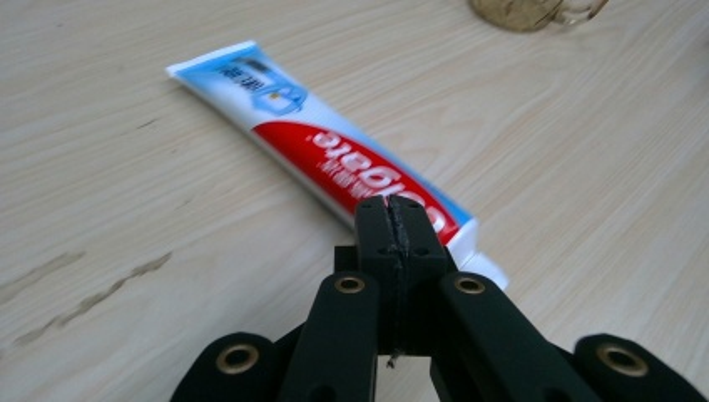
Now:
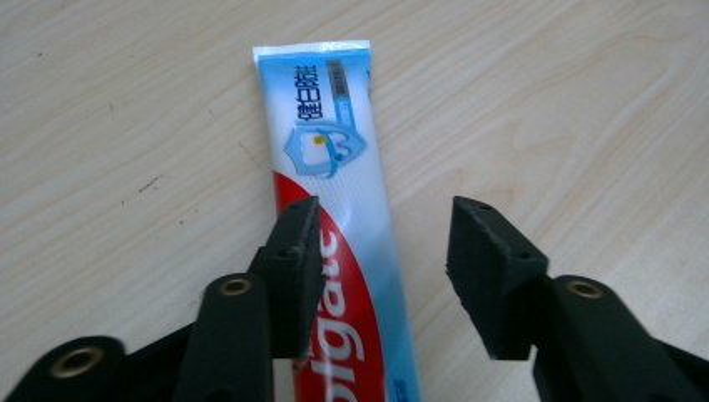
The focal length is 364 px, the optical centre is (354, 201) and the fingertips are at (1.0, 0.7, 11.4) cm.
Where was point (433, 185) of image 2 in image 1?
[380, 140]
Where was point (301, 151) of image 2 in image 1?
[268, 105]
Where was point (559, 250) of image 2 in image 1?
[470, 190]
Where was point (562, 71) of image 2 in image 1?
[478, 79]
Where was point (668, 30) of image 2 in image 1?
[552, 63]
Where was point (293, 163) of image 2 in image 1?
[267, 112]
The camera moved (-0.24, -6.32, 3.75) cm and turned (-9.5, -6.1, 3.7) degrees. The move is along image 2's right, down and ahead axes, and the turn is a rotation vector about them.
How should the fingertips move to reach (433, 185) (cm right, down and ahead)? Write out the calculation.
In image 1: (380, 140)
Lens distortion: small
Without the rotation = (380, 140) rotated by (9.5, 6.1, -3.7) degrees = (415, 71)
Parallax in y = 71 − 185 = -114 px
Pixels from centre = 71 − 201 = -130 px
Depth = (focal length × move down − pixels from centre × move ahead) ÷ parallax = (364 × (-6.32) − (-130) × 3.75) ÷ (-114) = (-2300.48 − (-487.5)) ÷ (-114) = -1812.98 ÷ (-114) = 15.9 cm
Right of the camera = (x − centre x) × depth ÷ focal length = (433 − 354) × 15.9 ÷ 364 = 3.5 cm
Down from the camera = (y − centre y) × depth ÷ focal length = (185 − 201) × 15.9 ÷ 364 = -0.7 cm
From the fingertips = (right, down, depth) − fingertips = (3.5, -0.7, 15.9) − (1.0, 0.7, 11.4) = (2.5, -1.4, 4.5) cm
Between the fingers? no
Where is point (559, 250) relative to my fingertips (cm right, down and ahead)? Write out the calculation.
In image 1: (470, 190)
Lens distortion: small
Without the rotation = (470, 190) rotated by (9.5, 6.1, -3.7) degrees = (514, 118)
Parallax in y = 118 − 250 = -132 px
Pixels from centre = 118 − 201 = -83 px
Depth = (focal length × move down − pixels from centre × move ahead) ÷ parallax = (364 × (-6.32) − (-83) × 3.75) ÷ (-132) = (-2300.48 − (-311.25)) ÷ (-132) = -1989.23 ÷ (-132) = 15.1 cm
Right of the camera = (x − centre x) × depth ÷ focal length = (559 − 354) × 15.1 ÷ 364 = 8.5 cm
Down from the camera = (y − centre y) × depth ÷ focal length = (250 − 201) × 15.1 ÷ 364 = 2.0 cm
From the fingertips = (right, down, depth) − fingertips = (8.5, 2.0, 15.1) − (1.0, 0.7, 11.4) = (7.5, 1.3, 3.7) cm
Between the fingers? no
